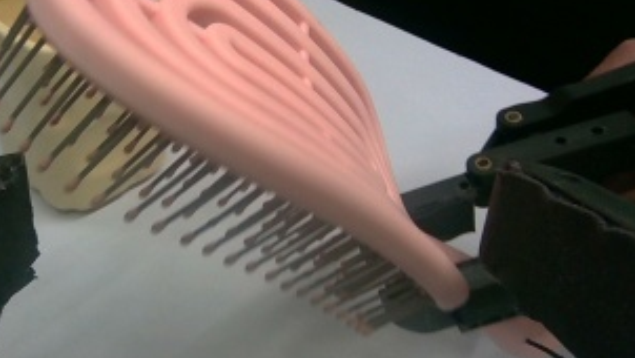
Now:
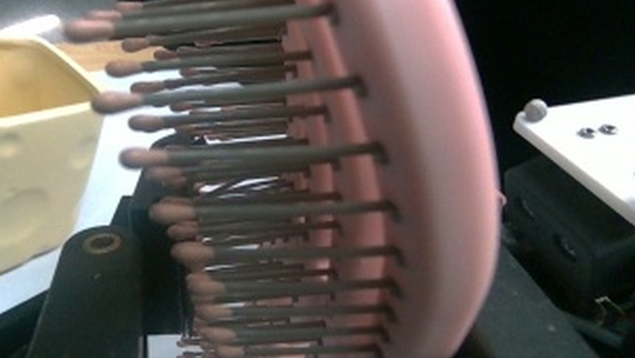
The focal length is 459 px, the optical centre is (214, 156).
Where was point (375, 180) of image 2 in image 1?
moved
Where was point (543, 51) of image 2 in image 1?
out of view
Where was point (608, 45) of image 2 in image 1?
out of view
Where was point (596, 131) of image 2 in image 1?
out of view
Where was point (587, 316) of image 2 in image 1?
out of view
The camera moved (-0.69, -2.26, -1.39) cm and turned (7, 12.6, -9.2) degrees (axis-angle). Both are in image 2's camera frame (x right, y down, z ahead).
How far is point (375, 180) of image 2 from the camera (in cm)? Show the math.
Match in image 1: it moved, so can't triangulate
Depth by eye ≈ 5.2 cm
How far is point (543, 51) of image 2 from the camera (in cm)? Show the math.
Match in image 1: out of view, so can't triangulate
Depth by eye ≈ 88.4 cm
